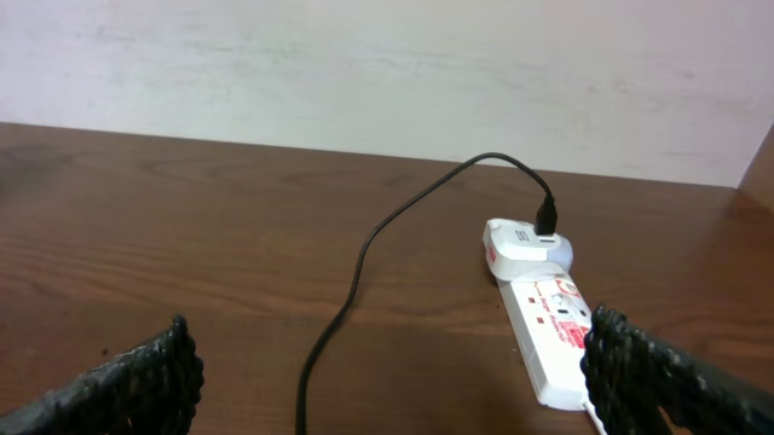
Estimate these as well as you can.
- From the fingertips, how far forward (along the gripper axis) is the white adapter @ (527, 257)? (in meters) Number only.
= 0.209
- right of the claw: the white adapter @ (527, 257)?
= yes
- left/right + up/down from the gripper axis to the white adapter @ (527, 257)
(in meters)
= right by 0.118 and down by 0.095
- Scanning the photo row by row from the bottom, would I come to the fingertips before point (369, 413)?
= no
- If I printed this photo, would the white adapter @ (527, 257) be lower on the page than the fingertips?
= no
